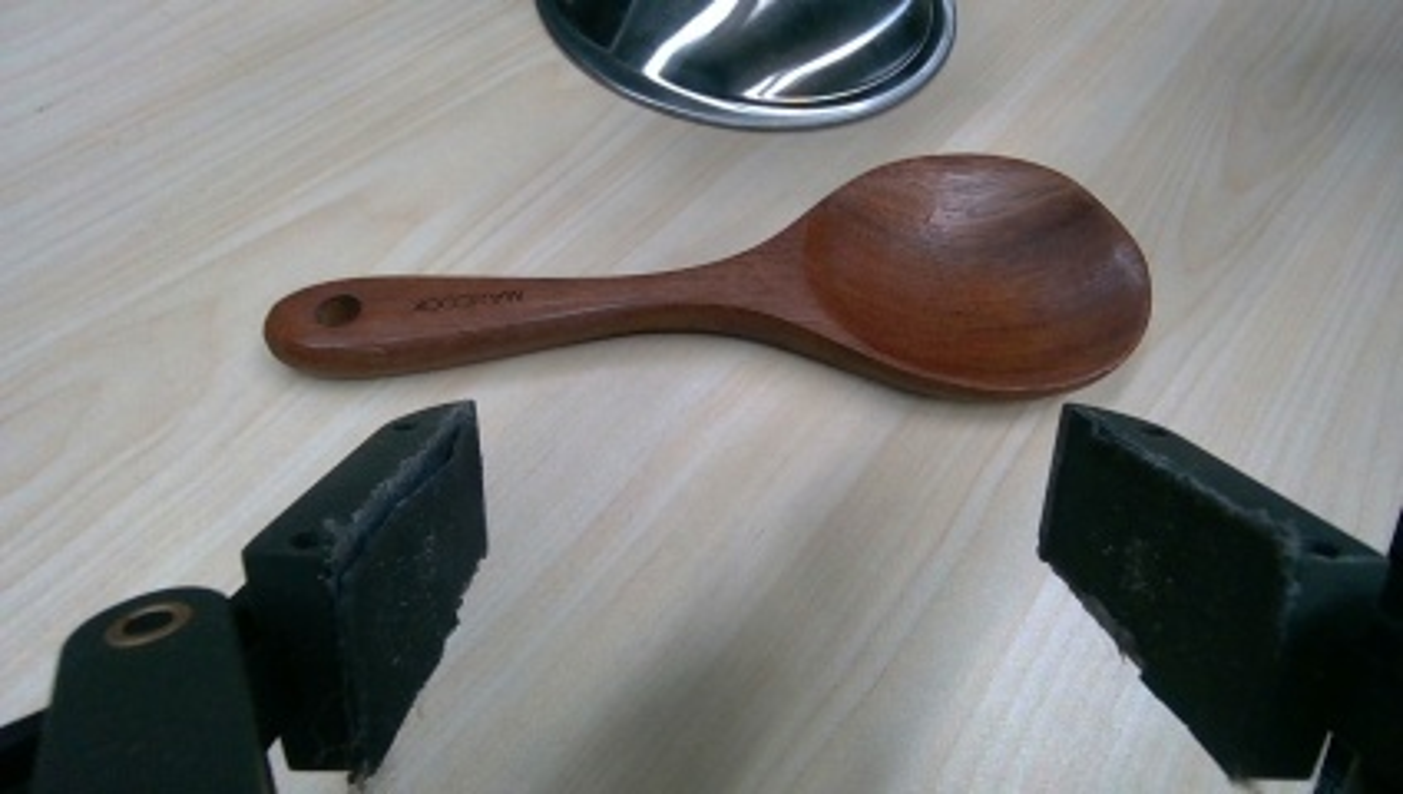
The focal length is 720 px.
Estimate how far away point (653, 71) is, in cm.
22.2
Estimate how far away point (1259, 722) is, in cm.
6.5
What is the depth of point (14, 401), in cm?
15.8
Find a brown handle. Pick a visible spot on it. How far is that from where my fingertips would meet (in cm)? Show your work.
Where the fingertips would meet: at (762, 444), depth ≈ 11.4 cm
Brown handle: at (395, 322), depth ≈ 16.1 cm
Ahead = object depth - fingertip depth = 16.1 - 11.4 = 4.7 cm
Right of the fingertips ≈ -7.8 cm
Down from the fingertips ≈ -2.4 cm
Distance = √(ahead² + right² + down²) = √(4.7² + (-7.8)² + (-2.4)²) = 9.4 cm
